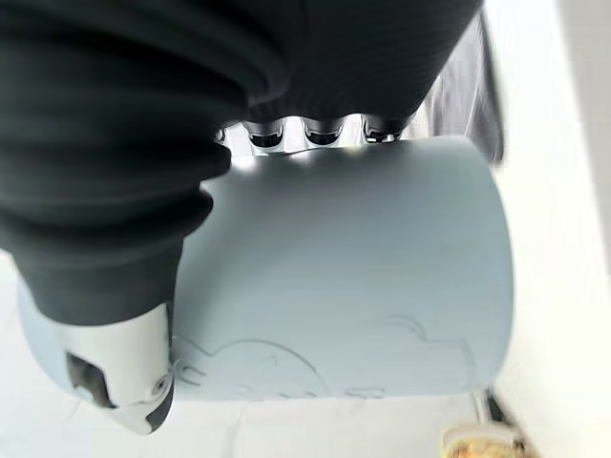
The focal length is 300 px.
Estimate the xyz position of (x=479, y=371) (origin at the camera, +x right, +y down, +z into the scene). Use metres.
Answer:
(0.060, 0.040, 0.095)

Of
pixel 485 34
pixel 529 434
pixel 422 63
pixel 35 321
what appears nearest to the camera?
pixel 422 63

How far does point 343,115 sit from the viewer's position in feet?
0.285

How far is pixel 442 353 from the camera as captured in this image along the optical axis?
9.4 cm

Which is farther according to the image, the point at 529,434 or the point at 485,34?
the point at 529,434

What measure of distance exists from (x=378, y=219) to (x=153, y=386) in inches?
3.31

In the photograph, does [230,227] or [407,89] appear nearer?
[407,89]

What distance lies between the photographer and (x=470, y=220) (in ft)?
0.303

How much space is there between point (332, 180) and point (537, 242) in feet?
0.894

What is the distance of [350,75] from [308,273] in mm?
54

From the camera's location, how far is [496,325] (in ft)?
0.301

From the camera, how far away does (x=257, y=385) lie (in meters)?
0.101

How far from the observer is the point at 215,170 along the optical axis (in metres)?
0.065

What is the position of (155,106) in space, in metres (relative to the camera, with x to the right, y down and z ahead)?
(-0.022, -0.023, 0.049)

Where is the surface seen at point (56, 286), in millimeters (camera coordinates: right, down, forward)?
(-49, 9, 63)

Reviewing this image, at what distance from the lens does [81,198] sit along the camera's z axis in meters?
0.051

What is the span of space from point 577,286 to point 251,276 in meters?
0.265

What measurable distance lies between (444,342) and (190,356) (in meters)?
0.081

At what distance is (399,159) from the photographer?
0.103 meters

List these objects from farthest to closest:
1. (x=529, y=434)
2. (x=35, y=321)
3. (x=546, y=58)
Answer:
1. (x=529, y=434)
2. (x=546, y=58)
3. (x=35, y=321)

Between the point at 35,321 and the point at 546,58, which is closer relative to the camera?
the point at 35,321

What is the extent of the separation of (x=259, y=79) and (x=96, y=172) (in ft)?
0.116

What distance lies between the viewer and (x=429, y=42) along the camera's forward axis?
2.38 inches
